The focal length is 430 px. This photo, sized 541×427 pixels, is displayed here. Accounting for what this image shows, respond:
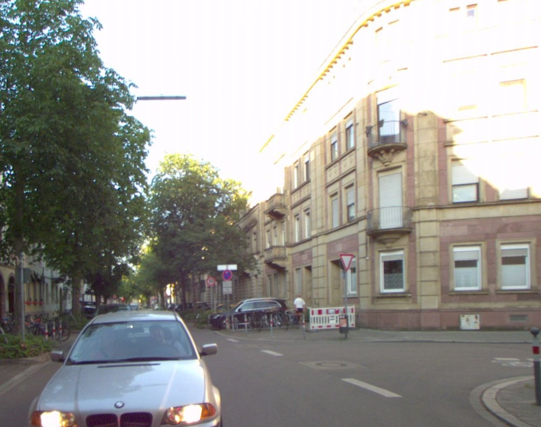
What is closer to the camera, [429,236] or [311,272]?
[429,236]

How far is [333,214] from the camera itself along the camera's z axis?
25.1 metres

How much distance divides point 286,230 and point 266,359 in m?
19.5

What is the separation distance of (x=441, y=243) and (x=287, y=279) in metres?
12.6

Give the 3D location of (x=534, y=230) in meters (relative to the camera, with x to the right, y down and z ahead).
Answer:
(9.95, 0.96, 19.46)

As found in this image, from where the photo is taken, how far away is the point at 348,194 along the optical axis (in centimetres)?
2358

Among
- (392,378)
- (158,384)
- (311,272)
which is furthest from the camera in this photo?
(311,272)

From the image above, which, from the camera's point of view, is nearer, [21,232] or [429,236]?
[21,232]

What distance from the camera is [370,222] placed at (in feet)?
68.5

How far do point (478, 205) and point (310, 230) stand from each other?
1064 centimetres

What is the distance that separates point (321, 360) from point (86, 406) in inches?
353

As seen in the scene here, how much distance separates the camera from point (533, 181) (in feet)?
65.1

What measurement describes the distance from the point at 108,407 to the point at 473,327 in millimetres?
18345

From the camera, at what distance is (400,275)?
65.3 feet

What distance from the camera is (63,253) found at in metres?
21.8

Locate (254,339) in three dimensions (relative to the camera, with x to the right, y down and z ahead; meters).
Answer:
(-0.71, 5.43, 18.36)

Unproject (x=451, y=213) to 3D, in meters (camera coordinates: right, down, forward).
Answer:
(7.08, 0.23, 19.84)

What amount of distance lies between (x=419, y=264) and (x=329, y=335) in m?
4.66

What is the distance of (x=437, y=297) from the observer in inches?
753

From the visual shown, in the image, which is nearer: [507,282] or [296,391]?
[296,391]

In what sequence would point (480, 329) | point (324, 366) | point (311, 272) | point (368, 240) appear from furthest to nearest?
point (311, 272) > point (368, 240) > point (480, 329) > point (324, 366)

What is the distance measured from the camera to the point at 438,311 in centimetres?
1898

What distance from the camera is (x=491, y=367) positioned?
34.7 ft
